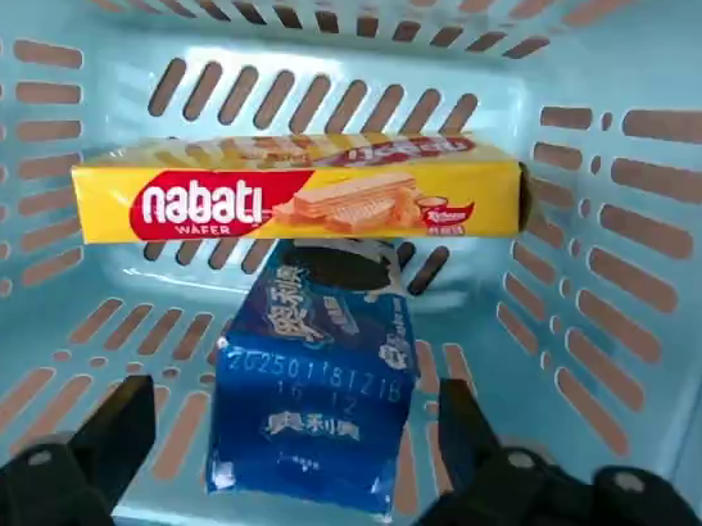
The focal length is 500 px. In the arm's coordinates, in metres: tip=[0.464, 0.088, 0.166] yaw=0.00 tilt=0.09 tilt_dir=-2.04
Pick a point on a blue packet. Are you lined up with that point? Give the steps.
Blue packet: pixel (313, 406)
Going straight down, the gripper lands at: (299, 386)
Error right in the picture ≈ 0.006 m
Error up in the picture ≈ -0.001 m
Picture right, in the arm's axes = (cos(yaw), sin(yaw)) = (cos(0.00), sin(0.00)) = (1.000, 0.000)
Picture up, in the arm's axes = (-sin(yaw), cos(yaw)) = (0.000, 1.000)
Move = error right × picture right + error up × picture up = 0.006 × (1.000, 0.000) + (-0.001) × (0.000, 1.000) = (0.006, -0.001) m
New position = tip + move = (0.464, 0.088) + (0.006, -0.001) = (0.470, 0.087) m
Length of the move = √(0.006² + (-0.001)²) = 0.006 m
Lined up (within 0.02 m)? 0.006 < 0.02, so yes
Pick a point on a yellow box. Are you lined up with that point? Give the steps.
Yellow box: pixel (298, 203)
Going straight down, the gripper lands at: (299, 386)
Error right in the picture ≈ -0.007 m
Error up in the picture ≈ 0.048 m
Picture right, in the arm's axes = (cos(yaw), sin(yaw)) = (cos(0.00), sin(0.00)) = (1.000, 0.000)
Picture up, in the arm's axes = (-sin(yaw), cos(yaw)) = (0.000, 1.000)
Move = error right × picture right + error up × picture up = -0.007 × (1.000, 0.000) + 0.048 × (0.000, 1.000) = (-0.007, 0.048) m
New position = tip + move = (0.464, 0.088) + (-0.007, 0.048) = (0.457, 0.136) m
Length of the move = √((-0.007)² + 0.048²) = 0.049 m
Lined up (within 0.02 m)? 0.049 ≥ 0.02, so no
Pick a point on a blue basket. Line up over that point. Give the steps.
Blue basket: pixel (606, 230)
Going straight down, the gripper lands at: (299, 386)
Error right in the picture ≈ 0.121 m
Error up in the picture ≈ 0.038 m
Picture right, in the arm's axes = (cos(yaw), sin(yaw)) = (cos(0.00), sin(0.00)) = (1.000, 0.000)
Picture up, in the arm's axes = (-sin(yaw), cos(yaw)) = (0.000, 1.000)
Move = error right × picture right + error up × picture up = 0.121 × (1.000, 0.000) + 0.038 × (0.000, 1.000) = (0.121, 0.038) m
New position = tip + move = (0.464, 0.088) + (0.121, 0.038) = (0.585, 0.126) m
Length of the move = √(0.121² + 0.038²) = 0.127 m
Lined up before the move (within 0.02 m)? 0.127 ≥ 0.02, so no
